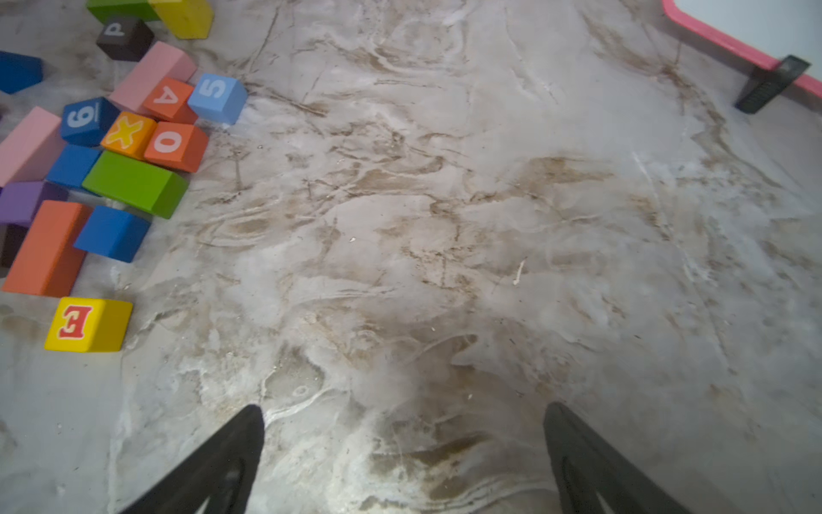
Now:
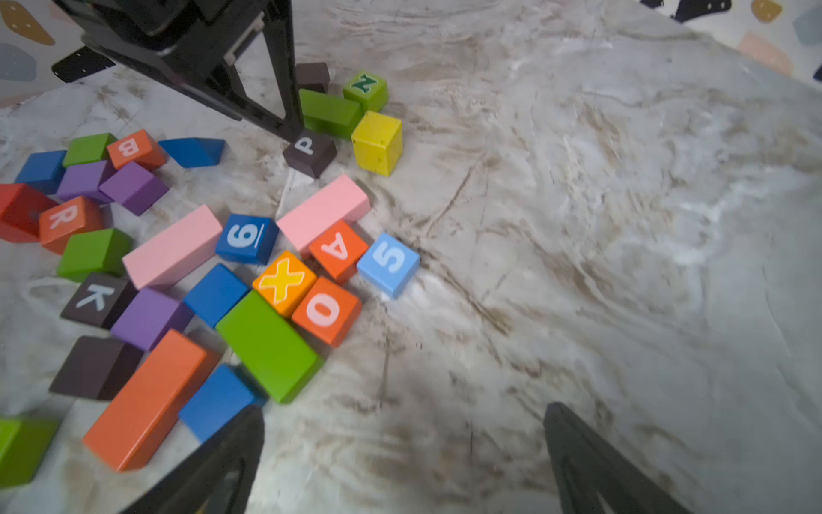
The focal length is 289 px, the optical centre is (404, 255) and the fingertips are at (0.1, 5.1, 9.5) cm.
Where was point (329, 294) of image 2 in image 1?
[170, 131]
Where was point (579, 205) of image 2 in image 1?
[369, 8]
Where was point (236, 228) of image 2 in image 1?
[73, 113]
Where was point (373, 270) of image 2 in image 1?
[201, 102]
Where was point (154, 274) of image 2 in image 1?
[10, 171]
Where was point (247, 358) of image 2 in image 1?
[115, 193]
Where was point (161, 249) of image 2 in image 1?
[8, 152]
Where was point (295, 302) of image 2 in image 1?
[142, 144]
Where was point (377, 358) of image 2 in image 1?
[230, 167]
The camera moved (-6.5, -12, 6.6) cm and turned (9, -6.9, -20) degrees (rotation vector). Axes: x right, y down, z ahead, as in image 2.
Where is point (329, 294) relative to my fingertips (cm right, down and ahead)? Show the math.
In image 1: (170, 131)
Lens distortion: small
Corrected for the turn = (170, 131) rotated by (-9, 6.9, 20) degrees = (275, 132)
Parallax in y = 132 - 294 = -162 px
Pixels from centre = 132 - 255 = -123 px
Depth = (focal length * move down - pixels from centre * move ahead) / parallax = (289 * (-12) - (-123) * 6.6) / (-162) = (-3468 - (-811.8)) / (-162) = -2656.2 / (-162) = 16.4 cm
Right of the camera = (x - centre x) * depth / focal length = (329 - 404) * 16.4 / 289 = -4.3 cm
Down from the camera = (y - centre y) * depth / focal length = (294 - 255) * 16.4 / 289 = 2.2 cm
Offset = (right, down, depth) - fingertips = (-4.3, 2.2, 16.4) - (0.1, 5.1, 9.5) = (-4.4, -2.9, 6.9) cm
Between the fingers? no
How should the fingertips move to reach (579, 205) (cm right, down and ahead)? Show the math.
In image 1: (369, 8)
Lens distortion: small, but non-square pixels can throw off triangulation
Depth by eye: about 21.5 cm
Right of the camera: about 13.0 cm
Down from the camera: about -3.5 cm
Offset = (right, down, depth) - fingertips = (13.0, -3.5, 21.5) - (0.1, 5.1, 9.5) = (12.9, -8.6, 12.0) cm
Between the fingers? no
